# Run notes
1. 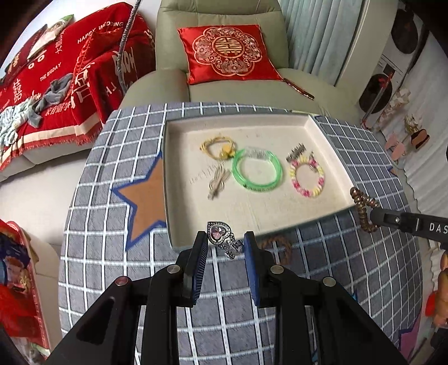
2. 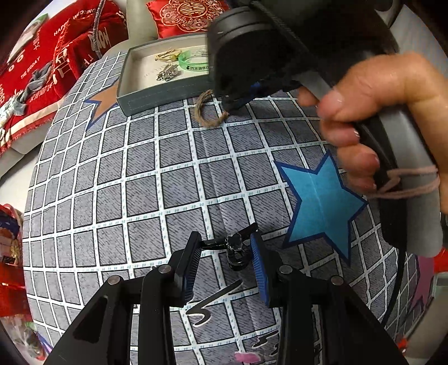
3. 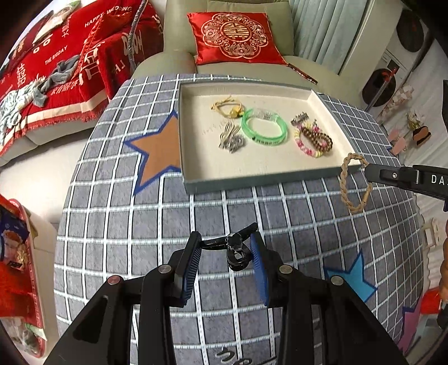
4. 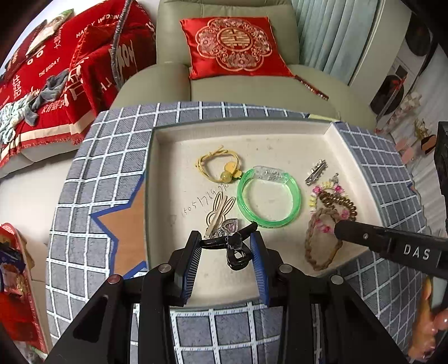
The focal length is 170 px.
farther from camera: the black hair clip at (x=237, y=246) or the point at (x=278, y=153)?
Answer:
point at (x=278, y=153)
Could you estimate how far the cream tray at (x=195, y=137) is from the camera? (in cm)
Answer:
23.2
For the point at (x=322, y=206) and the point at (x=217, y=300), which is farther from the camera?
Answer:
point at (x=322, y=206)
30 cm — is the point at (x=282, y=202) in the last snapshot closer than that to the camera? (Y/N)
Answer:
Y
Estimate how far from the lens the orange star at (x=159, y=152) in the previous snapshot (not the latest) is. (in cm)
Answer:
23.3
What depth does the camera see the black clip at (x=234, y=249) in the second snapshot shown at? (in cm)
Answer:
11.3
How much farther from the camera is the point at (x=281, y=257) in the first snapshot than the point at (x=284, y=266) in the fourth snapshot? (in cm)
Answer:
12.4
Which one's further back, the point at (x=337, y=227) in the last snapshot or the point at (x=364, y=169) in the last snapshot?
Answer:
point at (x=364, y=169) in the last snapshot
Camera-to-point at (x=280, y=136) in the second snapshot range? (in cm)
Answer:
18.9
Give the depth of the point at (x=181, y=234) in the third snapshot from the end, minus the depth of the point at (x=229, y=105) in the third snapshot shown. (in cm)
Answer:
-14.3
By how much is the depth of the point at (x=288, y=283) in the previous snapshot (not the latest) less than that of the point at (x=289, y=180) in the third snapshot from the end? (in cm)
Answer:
10.0
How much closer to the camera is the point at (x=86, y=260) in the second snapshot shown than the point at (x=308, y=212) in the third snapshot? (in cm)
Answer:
9.0
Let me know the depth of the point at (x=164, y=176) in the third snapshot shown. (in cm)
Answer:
21.6
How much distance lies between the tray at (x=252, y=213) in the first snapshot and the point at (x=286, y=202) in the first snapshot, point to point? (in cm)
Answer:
5.5
